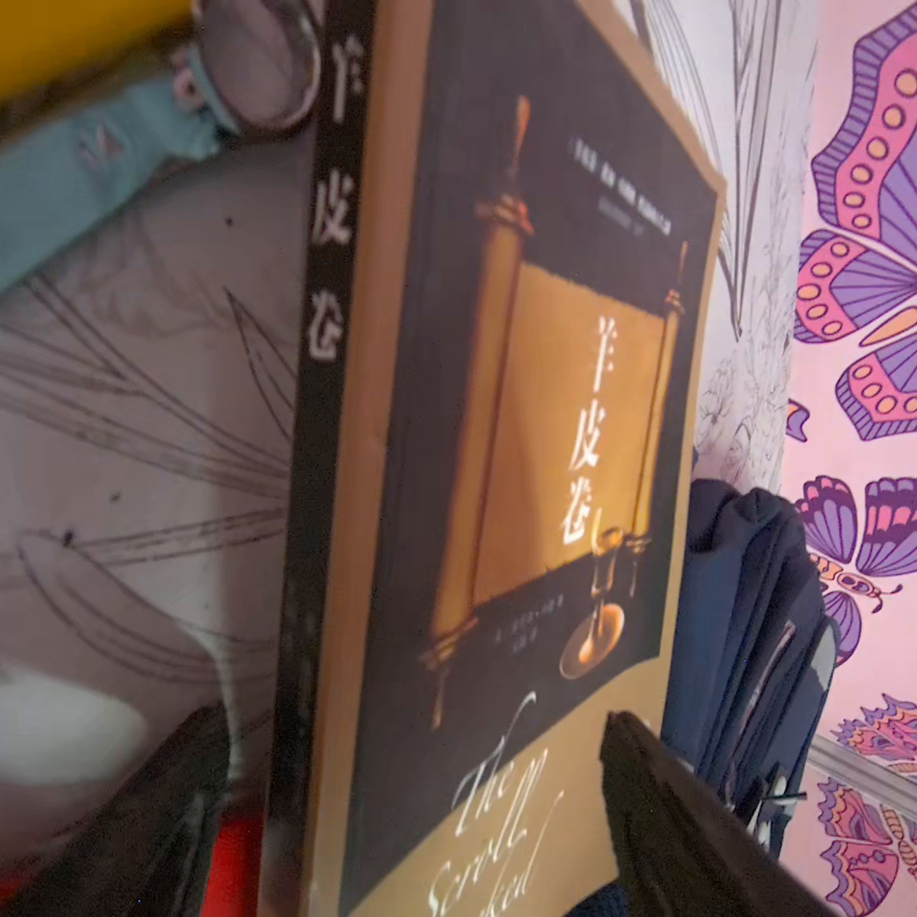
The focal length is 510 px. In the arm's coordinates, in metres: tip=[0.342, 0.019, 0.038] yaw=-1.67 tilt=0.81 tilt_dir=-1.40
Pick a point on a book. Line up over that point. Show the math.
Book: pixel (515, 218)
Where the gripper would land: (409, 744)
Gap right in the picture: about 0.022 m
Gap up in the picture: about 0.086 m
Picture right, in the arm's axes = (cos(yaw), sin(yaw)) = (cos(-1.67), sin(-1.67)) = (-0.099, -0.995)
Picture up, in the arm's axes = (-sin(yaw), cos(yaw)) = (0.995, -0.099)
Move = gap right * picture right + gap up * picture up = 0.022 * (-0.099, -0.995) + 0.086 * (0.995, -0.099) = (0.083, -0.030) m
Goal = tip + move = (0.342, 0.019) + (0.083, -0.030) = (0.425, -0.011) m
Length of the move = sqrt(0.083^2 + (-0.030)^2) = 0.088 m
Lined up before the move (within 0.02 m)? 0.088 >= 0.02, so no
